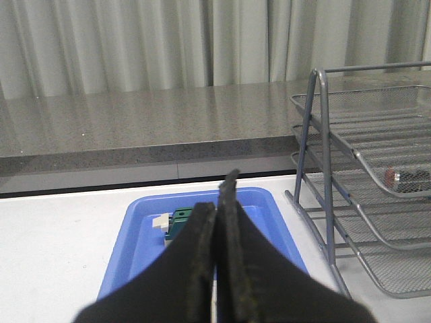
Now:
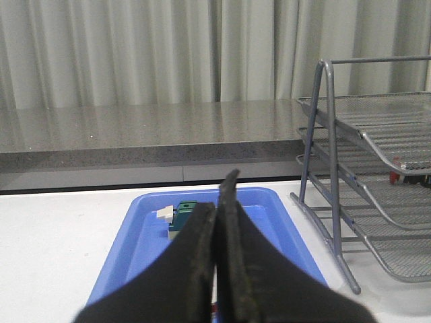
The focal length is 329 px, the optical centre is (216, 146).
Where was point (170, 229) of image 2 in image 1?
[166, 237]
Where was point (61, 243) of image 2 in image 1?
[59, 254]
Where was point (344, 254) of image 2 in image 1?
[337, 260]
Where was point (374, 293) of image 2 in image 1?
[366, 302]
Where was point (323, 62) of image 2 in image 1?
[317, 71]
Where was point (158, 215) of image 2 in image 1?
[154, 224]
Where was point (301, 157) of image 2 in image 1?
[295, 155]
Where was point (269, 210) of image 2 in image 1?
[264, 212]
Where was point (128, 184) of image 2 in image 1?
[123, 184]
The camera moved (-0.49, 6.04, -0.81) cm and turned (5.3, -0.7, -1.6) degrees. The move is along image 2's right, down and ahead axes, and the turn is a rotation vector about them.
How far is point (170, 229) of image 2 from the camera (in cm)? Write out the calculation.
In image 1: (166, 237)
Lens distortion: small
Corrected for the turn = (166, 237) rotated by (-5.3, 0.7, 1.6) degrees = (166, 269)
Disparity in y = 269 - 229 = 40 px
Pixels from centre = 269 - 146 = 123 px
Depth = (focal length * move down - pixels from centre * move ahead) / disparity = (329 * 6.04 - 123 * (-0.81)) / 40 = (1987.16 - (-99.63)) / 40 = 2086.79 / 40 = 52.2 cm
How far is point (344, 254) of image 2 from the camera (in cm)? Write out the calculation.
In image 1: (337, 260)
Lens distortion: small
Corrected for the turn = (337, 260) rotated by (-5.3, 0.7, 1.6) degrees = (343, 300)
Disparity in y = 300 - 254 = 46 px
Pixels from centre = 300 - 146 = 154 px
Depth = (focal length * move down - pixels from centre * move ahead) / disparity = (329 * 6.04 - 154 * (-0.81)) / 46 = (1987.16 - (-124.74)) / 46 = 2111.9 / 46 = 45.9 cm
